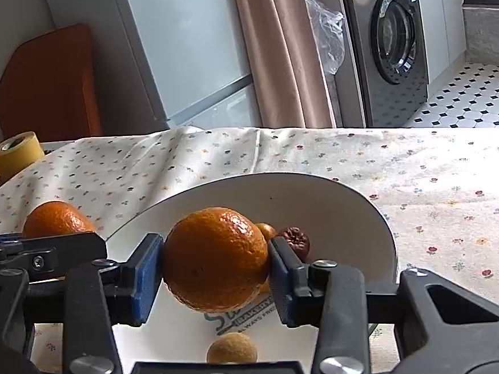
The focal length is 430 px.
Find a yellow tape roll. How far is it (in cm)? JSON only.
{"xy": [22, 150], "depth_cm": 58.0}
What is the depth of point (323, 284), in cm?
9.5
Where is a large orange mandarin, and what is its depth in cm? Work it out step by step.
Position in the image: (216, 253)
Opposite edges: (162, 259), (268, 259)
Size in pixels = 268 - 162 = 106 px
Actual size ≈ 3.1 cm
Distance from the camera = focal length × actual size / size in pixels = 430 × 3.1 / 106 = 12.6 cm
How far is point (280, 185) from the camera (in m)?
0.324
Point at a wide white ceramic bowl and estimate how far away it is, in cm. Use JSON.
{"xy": [342, 225], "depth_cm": 27.2}
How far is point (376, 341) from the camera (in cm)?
20.6
